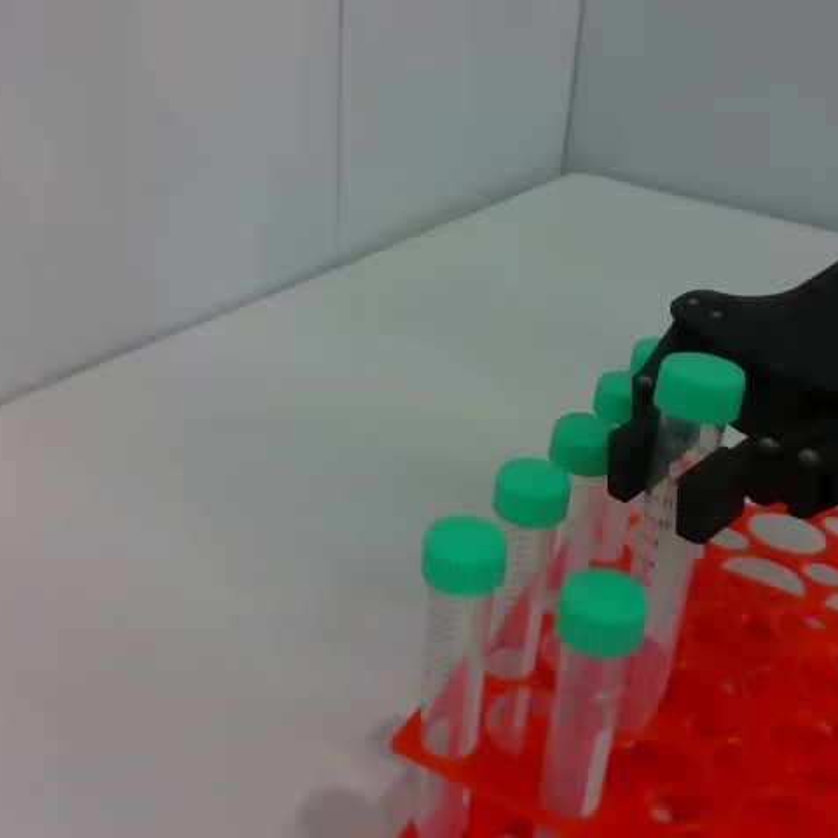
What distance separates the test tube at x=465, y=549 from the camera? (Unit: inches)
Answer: Approx. 10.3 inches
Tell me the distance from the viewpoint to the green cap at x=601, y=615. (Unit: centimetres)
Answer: Approx. 24.5 centimetres
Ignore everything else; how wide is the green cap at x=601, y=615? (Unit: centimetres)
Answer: Approx. 2.0 centimetres
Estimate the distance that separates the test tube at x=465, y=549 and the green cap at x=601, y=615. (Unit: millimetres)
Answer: Approx. 38 millimetres
